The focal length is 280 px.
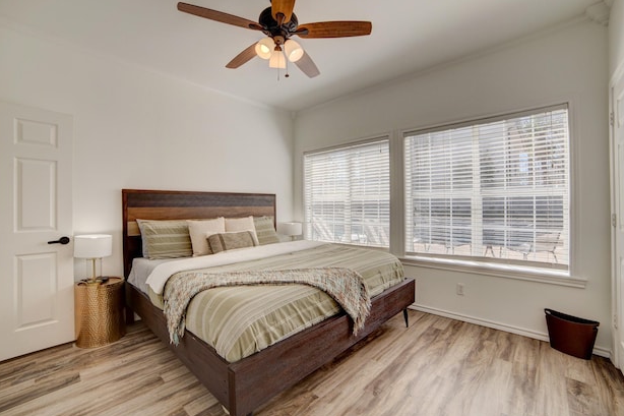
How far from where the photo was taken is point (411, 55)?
2.96m

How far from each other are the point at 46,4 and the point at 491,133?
13.4 feet

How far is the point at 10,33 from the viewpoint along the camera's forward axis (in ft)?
8.01

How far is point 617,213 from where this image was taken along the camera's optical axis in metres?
2.09

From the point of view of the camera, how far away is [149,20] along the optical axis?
94.3 inches

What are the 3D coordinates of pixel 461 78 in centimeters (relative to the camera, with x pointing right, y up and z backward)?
(164, 141, -304)

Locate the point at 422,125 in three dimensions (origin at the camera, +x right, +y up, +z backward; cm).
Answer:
(131, 98, -332)

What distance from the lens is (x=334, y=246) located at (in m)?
3.42

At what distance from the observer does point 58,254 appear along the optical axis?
260 cm

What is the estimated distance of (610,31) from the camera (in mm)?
2213

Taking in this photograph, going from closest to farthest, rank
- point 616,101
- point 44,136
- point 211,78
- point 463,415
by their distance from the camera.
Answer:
1. point 463,415
2. point 616,101
3. point 44,136
4. point 211,78

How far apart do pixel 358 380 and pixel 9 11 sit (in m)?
3.97

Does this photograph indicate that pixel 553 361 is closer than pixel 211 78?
Yes

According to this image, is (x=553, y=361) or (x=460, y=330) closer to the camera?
(x=553, y=361)

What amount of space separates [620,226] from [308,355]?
2.42 meters

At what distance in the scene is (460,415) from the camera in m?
1.68

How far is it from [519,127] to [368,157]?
1.73 metres

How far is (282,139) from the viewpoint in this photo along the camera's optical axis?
472 cm

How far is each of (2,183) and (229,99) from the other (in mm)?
2511

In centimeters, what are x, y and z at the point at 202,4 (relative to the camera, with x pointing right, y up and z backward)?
(-86, 161, -222)

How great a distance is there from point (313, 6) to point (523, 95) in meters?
2.14

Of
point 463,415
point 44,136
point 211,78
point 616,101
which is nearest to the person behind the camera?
point 463,415

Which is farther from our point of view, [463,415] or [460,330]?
[460,330]
